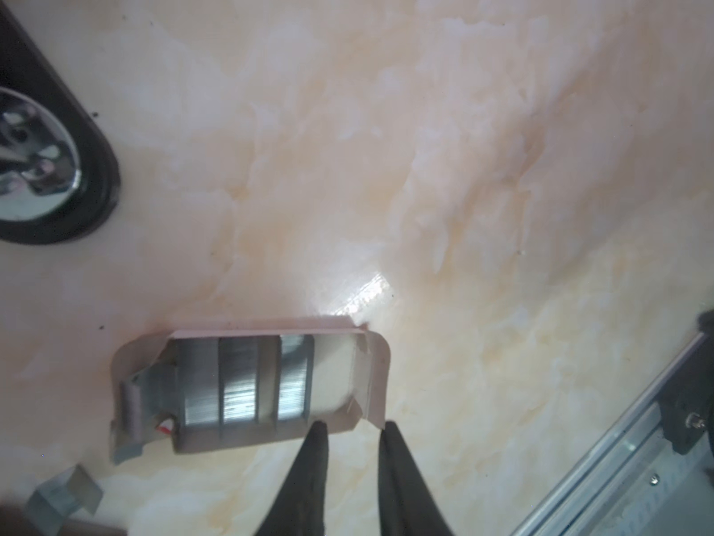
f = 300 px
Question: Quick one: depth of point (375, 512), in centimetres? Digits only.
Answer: 15.1

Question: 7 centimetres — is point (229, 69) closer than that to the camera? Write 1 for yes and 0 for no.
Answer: 0

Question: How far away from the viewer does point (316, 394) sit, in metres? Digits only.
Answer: 0.125

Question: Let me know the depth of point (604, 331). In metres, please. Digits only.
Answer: 0.194

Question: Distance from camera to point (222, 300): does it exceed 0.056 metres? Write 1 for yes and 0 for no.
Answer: 1

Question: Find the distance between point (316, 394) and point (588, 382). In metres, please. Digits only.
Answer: 0.185

